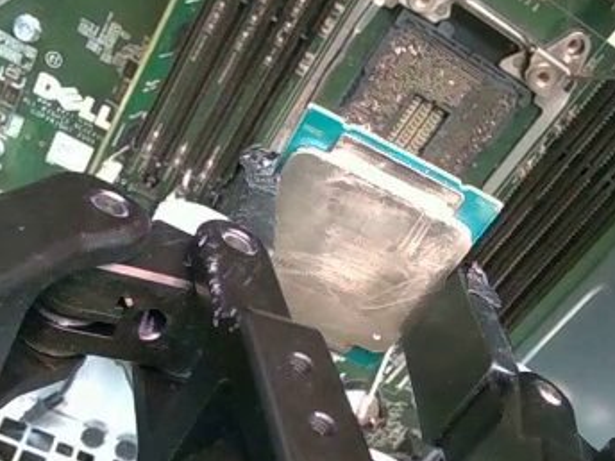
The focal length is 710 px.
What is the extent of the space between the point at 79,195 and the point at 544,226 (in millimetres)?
194

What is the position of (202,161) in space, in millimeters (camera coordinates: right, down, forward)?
(-35, -23, 242)

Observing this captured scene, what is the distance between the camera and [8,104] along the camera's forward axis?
0.767ft

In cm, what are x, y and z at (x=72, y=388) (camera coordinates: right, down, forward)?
(-10.4, 7.0, 30.9)

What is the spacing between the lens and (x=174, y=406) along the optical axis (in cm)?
10.6

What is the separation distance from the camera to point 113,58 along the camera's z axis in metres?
0.23

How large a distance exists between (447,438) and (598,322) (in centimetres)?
15.2

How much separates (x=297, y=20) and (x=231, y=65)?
0.03 metres

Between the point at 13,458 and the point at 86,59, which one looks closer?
the point at 86,59

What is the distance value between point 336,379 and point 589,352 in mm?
191

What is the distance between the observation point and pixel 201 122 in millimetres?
235

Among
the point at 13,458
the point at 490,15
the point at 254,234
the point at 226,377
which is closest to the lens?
the point at 226,377

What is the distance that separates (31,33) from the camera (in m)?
0.22

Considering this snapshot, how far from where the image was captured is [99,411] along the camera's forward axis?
1.037ft

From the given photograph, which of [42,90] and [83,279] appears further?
[42,90]

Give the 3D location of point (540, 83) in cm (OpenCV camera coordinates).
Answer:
(7.3, -4.6, 22.8)

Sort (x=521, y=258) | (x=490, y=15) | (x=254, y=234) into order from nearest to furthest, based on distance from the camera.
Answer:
1. (x=254, y=234)
2. (x=490, y=15)
3. (x=521, y=258)

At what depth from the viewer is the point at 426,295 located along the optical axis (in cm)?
15.7

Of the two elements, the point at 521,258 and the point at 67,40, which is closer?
the point at 67,40

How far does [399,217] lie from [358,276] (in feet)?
0.05

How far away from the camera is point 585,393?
241 millimetres

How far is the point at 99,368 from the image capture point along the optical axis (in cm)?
30.4

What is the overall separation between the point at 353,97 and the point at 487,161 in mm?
52
